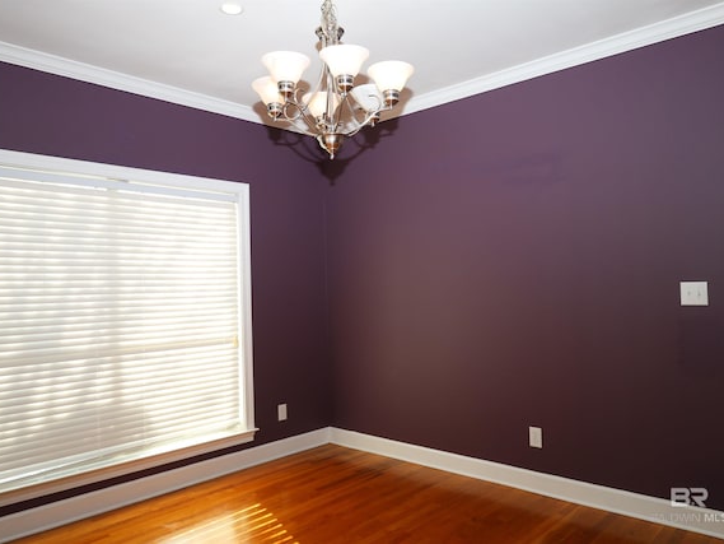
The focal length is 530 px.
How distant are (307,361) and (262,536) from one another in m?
1.75

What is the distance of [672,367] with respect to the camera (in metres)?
2.94

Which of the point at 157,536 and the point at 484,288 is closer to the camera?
the point at 157,536

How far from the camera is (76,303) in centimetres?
320

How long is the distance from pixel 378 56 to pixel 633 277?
77.1 inches

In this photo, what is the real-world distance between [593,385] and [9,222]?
3501 mm

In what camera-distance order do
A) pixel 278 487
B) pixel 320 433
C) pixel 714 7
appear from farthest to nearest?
pixel 320 433
pixel 278 487
pixel 714 7

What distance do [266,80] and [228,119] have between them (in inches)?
70.9

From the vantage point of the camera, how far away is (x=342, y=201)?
15.1ft

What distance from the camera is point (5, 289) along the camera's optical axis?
291 centimetres

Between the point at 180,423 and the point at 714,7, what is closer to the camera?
the point at 714,7

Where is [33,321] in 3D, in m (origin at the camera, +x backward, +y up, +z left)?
(-3.02, -0.28, 1.89)

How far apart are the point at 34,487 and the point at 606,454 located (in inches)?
129

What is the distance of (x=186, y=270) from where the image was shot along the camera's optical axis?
374cm

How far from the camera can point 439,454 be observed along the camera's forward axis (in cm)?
392

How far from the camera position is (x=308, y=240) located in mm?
4580

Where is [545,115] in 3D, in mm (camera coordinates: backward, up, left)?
(-3435, 1000, -1168)

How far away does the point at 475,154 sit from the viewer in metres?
3.78

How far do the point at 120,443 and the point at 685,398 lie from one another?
11.0 ft

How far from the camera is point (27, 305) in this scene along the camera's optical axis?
9.82 feet

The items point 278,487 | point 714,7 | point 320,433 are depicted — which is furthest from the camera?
point 320,433

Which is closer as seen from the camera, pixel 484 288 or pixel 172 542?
pixel 172 542

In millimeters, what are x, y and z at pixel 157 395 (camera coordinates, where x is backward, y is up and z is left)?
(-3562, -832, 1383)
